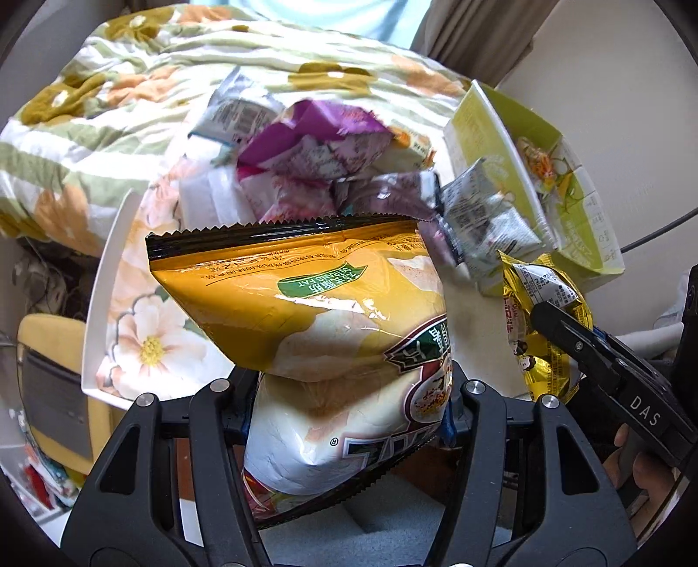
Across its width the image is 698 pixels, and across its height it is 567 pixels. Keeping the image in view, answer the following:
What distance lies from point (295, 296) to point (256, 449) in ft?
0.16

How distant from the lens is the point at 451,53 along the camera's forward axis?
3.436ft

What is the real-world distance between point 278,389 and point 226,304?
0.03 meters

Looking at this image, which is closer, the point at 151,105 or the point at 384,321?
the point at 384,321

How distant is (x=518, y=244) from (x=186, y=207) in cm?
32.3

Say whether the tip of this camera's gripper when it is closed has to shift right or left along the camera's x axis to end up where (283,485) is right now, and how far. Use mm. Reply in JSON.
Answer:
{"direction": "left", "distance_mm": 19}

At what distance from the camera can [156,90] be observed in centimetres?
51.0

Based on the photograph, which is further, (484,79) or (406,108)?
(484,79)

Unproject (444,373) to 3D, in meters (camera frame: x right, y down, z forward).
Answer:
(0.027, 0.030, 0.069)

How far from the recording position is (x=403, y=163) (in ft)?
1.00

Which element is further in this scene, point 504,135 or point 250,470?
point 504,135

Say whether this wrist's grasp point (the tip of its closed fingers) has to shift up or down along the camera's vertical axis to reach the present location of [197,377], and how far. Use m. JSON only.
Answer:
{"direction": "down", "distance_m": 0.059}

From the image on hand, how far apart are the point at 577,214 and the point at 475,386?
489 mm

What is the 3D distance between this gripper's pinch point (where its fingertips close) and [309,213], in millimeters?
141

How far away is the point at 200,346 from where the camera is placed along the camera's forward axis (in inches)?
8.00

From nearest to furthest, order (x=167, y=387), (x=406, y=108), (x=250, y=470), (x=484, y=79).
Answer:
(x=250, y=470) → (x=167, y=387) → (x=406, y=108) → (x=484, y=79)

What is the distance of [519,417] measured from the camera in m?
0.06

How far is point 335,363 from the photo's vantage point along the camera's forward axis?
0.06m

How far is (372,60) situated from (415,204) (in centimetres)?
87.0

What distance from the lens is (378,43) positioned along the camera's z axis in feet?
3.00

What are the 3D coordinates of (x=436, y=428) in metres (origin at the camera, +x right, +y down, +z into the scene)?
(0.028, 0.052, 0.072)

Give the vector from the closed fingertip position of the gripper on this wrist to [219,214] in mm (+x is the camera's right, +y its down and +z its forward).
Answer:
(-116, -82, 89)

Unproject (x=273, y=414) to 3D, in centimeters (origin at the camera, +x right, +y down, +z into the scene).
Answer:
(-2.2, 4.3, 6.8)

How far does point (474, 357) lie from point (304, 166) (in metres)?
0.28

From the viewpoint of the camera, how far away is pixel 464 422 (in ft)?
0.22

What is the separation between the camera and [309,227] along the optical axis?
80 millimetres

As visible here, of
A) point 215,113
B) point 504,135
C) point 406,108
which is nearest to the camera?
point 215,113
